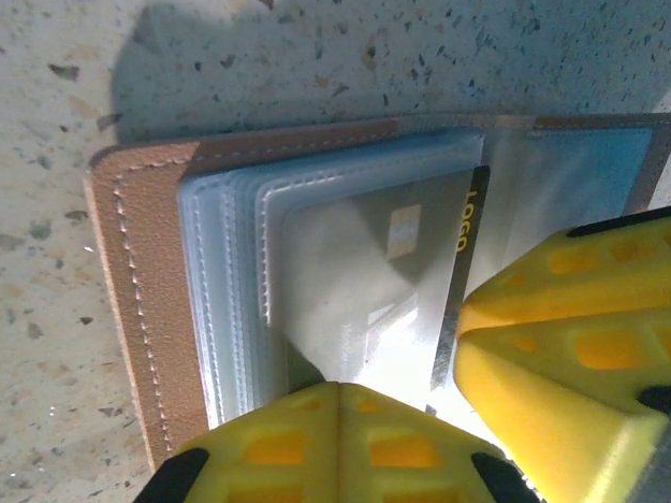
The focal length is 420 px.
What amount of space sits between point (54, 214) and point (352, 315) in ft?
0.18

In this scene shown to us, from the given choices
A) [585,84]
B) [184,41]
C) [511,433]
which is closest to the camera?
[184,41]

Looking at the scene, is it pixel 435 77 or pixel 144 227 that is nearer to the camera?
pixel 144 227

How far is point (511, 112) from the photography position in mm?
114

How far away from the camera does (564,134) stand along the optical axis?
11.4cm

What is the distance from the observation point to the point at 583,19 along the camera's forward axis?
0.383ft

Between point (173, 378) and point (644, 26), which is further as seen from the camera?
point (644, 26)

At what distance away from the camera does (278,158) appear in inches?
2.81

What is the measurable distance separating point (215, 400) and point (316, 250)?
36 mm

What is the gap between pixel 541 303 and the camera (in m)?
0.10

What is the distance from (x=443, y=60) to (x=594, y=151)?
0.218ft

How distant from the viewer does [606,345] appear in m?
0.08

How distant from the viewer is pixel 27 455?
0.07 m

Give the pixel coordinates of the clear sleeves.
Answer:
(231, 287)

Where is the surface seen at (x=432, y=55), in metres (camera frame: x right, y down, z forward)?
(0.021, -0.042, 0.089)

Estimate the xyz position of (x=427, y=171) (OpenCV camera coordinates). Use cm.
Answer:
(1.8, -1.6, 8.3)

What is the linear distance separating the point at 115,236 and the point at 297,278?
2.9 centimetres

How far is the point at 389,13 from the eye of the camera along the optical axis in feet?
0.26
